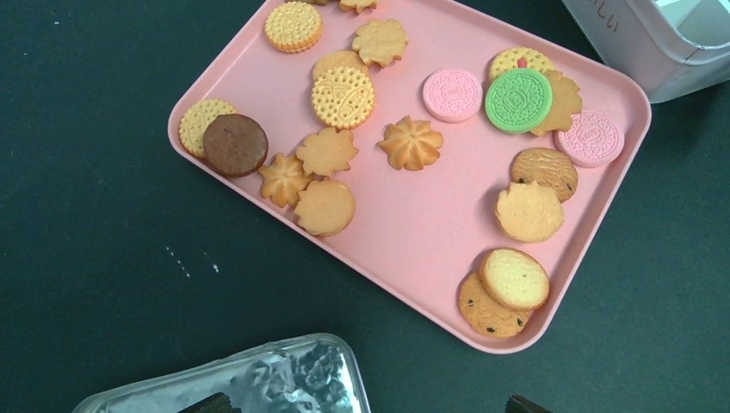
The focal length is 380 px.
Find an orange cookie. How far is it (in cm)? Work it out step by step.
Pixel: (566, 107)
Edge pixels: (554, 130), (566, 78)
Span in pixels = sqrt((566 - 554)^2 + (130 - 78)^2) = 53 px
Physical span: about 3.5 cm
Depth = focal length * physical span / span in pixels = 380 * 3.5 / 53 = 25.1 cm
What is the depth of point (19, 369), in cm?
25.2
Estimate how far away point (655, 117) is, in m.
0.265
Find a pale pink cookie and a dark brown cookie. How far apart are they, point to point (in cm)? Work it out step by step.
Pale pink cookie: pixel (452, 86), depth: about 27.8 cm
Dark brown cookie: pixel (234, 137), depth: about 26.1 cm
Gap across the image: about 16.1 cm
Depth gap = 27.8 - 26.1 = 1.7 cm
Total distance = sqrt(gap across the image^2 + depth gap^2) = sqrt(16.1^2 + 1.7^2) = 16.2 cm
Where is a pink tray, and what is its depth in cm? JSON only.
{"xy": [417, 238], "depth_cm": 25.1}
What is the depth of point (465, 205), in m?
0.256
